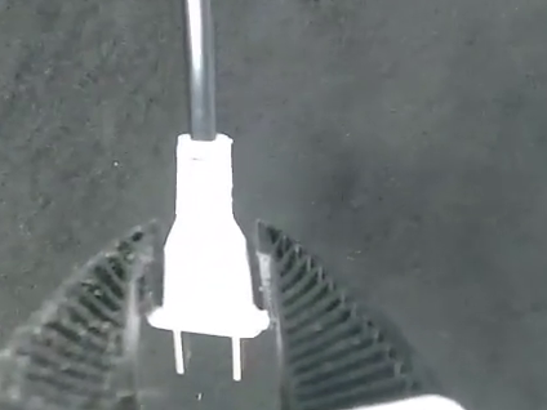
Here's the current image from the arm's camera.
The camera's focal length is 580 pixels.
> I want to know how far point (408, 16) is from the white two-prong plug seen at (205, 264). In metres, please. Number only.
0.14
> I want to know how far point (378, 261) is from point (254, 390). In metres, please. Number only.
0.07
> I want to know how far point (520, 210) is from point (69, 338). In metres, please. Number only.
0.20
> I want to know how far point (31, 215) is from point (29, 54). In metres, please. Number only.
0.05
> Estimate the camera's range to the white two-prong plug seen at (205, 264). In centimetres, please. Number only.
12
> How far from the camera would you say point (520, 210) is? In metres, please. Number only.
0.24
